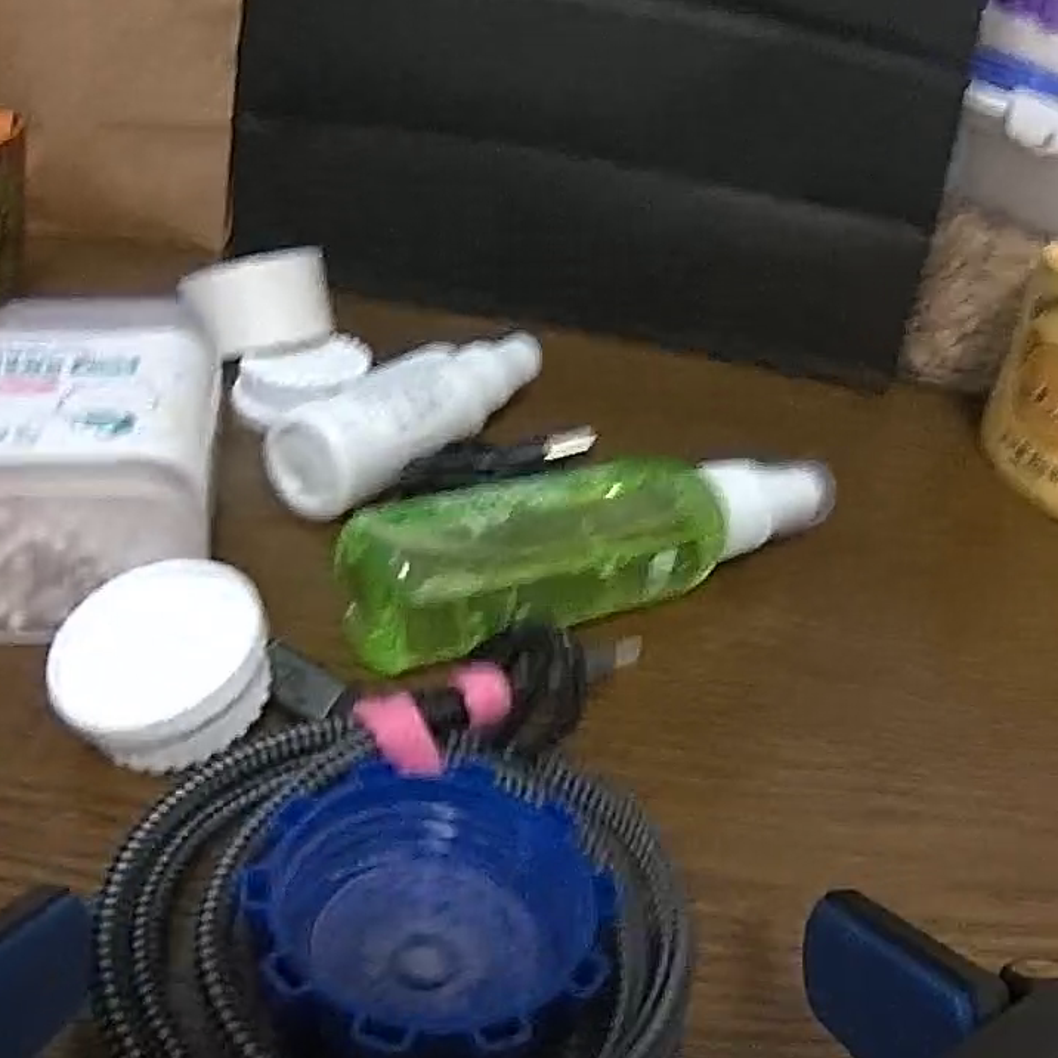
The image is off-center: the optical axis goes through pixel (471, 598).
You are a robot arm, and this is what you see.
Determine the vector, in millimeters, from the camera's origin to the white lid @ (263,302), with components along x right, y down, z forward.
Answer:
-54, -98, 309
